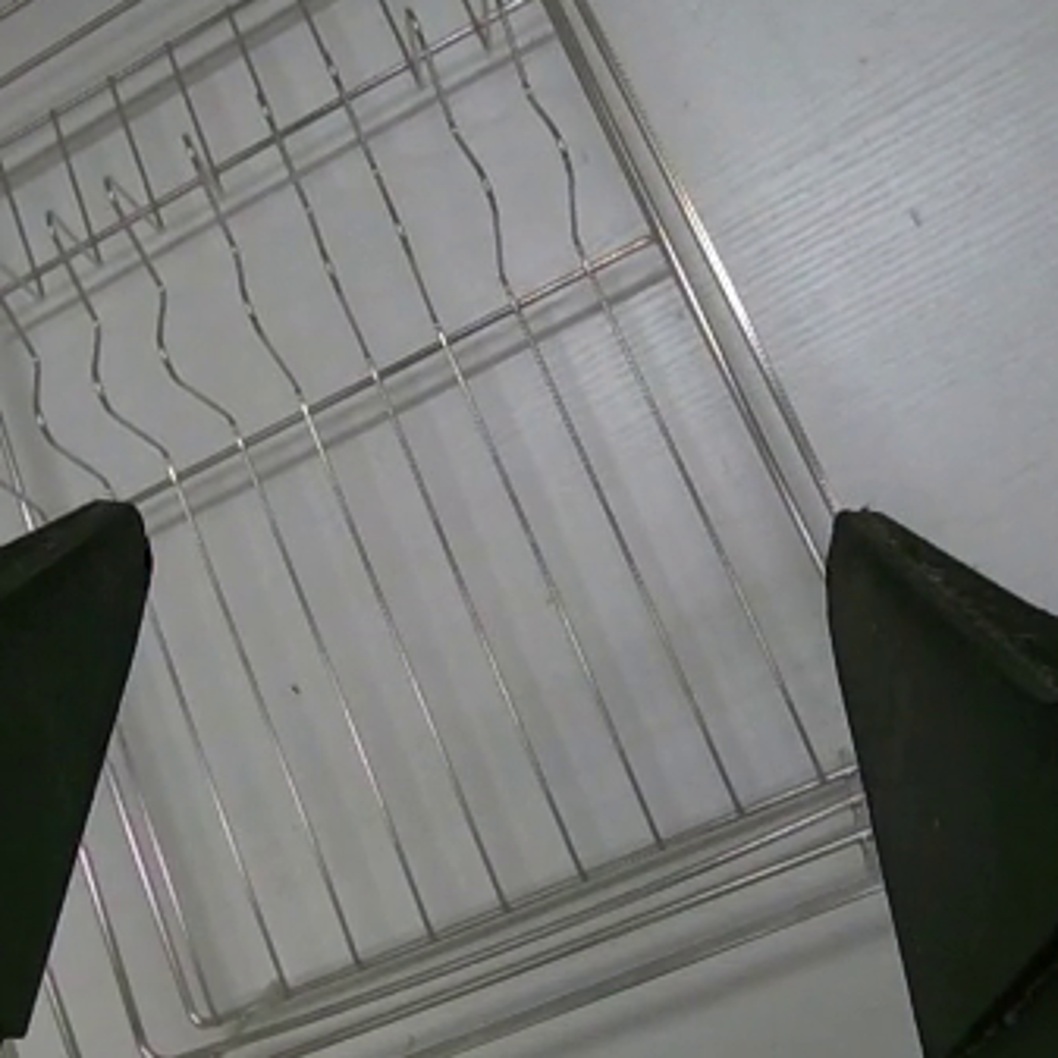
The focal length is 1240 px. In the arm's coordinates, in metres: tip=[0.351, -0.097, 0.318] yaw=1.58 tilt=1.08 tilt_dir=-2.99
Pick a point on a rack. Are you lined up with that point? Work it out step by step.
Rack: pixel (485, 670)
Going straight down, the gripper lands at: (728, 591)
Error right in the picture ~ -0.091 m
Error up in the picture ~ -0.029 m
Picture right, in the arm's axes = (cos(yaw), sin(yaw)) = (cos(1.58), sin(1.58)) = (-0.009, 1.000)
Picture up, in the arm's axes = (-sin(yaw), cos(yaw)) = (-1.000, -0.009)
Move = error right * picture right + error up * picture up = -0.091 * (-0.009, 1.000) + (-0.029) * (-1.000, -0.009) = (0.030, -0.091) m
Target = tip + move = (0.351, -0.097) + (0.030, -0.091) = (0.381, -0.188) m
Length of the move = sqrt(0.030**2 + (-0.091)**2) = 0.096 m
Lined up (within 0.02 m)? 0.096 >= 0.02, so no
